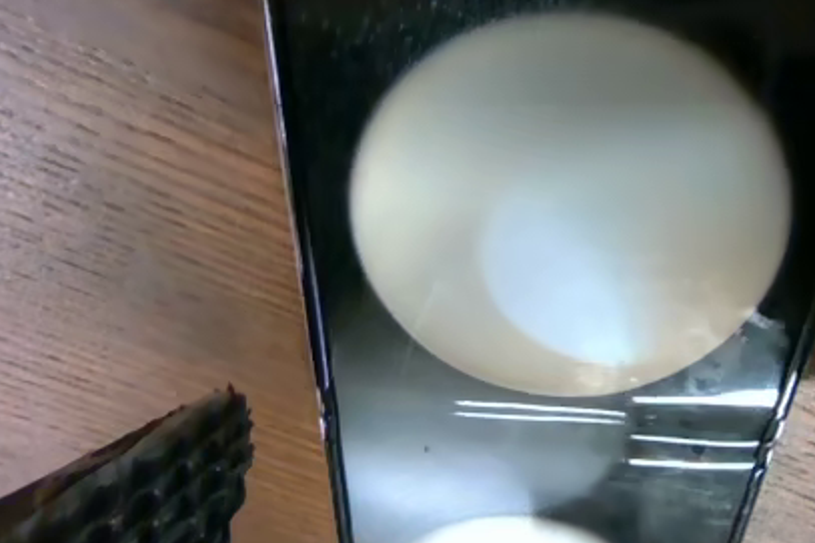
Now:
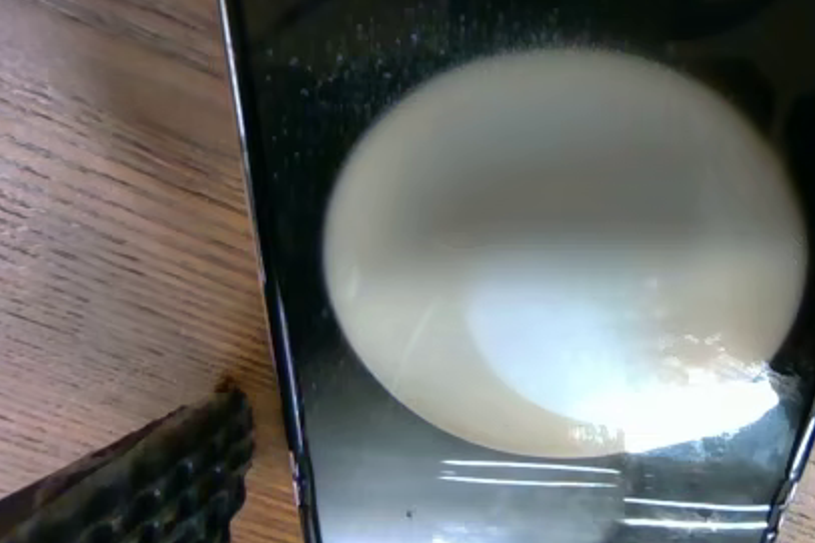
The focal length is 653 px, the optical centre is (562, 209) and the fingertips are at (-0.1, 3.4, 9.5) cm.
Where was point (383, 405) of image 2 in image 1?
[403, 346]
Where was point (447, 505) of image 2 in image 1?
[461, 441]
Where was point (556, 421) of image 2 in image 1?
[562, 360]
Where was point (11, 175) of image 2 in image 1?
[65, 132]
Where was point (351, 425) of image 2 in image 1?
[372, 365]
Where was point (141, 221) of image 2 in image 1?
[183, 176]
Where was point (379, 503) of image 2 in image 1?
[398, 440]
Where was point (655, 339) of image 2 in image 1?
[651, 284]
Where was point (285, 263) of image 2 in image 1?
[316, 213]
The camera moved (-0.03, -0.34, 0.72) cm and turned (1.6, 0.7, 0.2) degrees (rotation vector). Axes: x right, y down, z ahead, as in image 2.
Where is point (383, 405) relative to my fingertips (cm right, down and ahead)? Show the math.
Same point in image 1: (403, 346)
Lens distortion: small
Corrected for the turn = (403, 346) rotated by (-1.6, -0.7, -0.2) degrees = (394, 366)
Shift in y = 366 - 405 = -39 px
Pixels from centre = 366 - 209 = 157 px
Depth = (focal length * move down - pixels from centre * move ahead) / shift = (653 * (-0.34) - 157 * 0.72) / (-39) = (-222.02 - 113.04) / (-39) = -335.06 / (-39) = 8.6 cm
Right of the camera = (x - centre x) * depth / focal length = (383 - 562) * 8.6 / 653 = -2.4 cm
Down from the camera = (y - centre y) * depth / focal length = (405 - 209) * 8.6 / 653 = 2.6 cm
Offset = (right, down, depth) - fingertips = (-2.4, 2.6, 8.6) - (-0.1, 3.4, 9.5) = (-2.3, -0.8, -0.9) cm
Would closing now pinch that exact spot? maybe
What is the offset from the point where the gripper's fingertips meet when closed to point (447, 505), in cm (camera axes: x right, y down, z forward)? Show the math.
Same point in image 1: (461, 441)
Lens distortion: small
Corrected for the turn = (461, 441) rotated by (-1.6, -0.7, -0.2) degrees = (453, 463)
Shift in y = 463 - 505 = -42 px
Pixels from centre = 463 - 209 = 254 px
Depth = (focal length * move down - pixels from centre * move ahead) / shift = (653 * (-0.34) - 254 * 0.72) / (-42) = (-222.02 - 182.88) / (-42) = -404.9 / (-42) = 9.6 cm
Right of the camera = (x - centre x) * depth / focal length = (447 - 562) * 9.6 / 653 = -1.7 cm
Down from the camera = (y - centre y) * depth / focal length = (505 - 209) * 9.6 / 653 = 4.4 cm
Offset = (right, down, depth) - fingertips = (-1.7, 4.4, 9.6) - (-0.1, 3.4, 9.5) = (-1.6, 1.0, 0.1) cm
Would closing now pinch that exact spot? yes
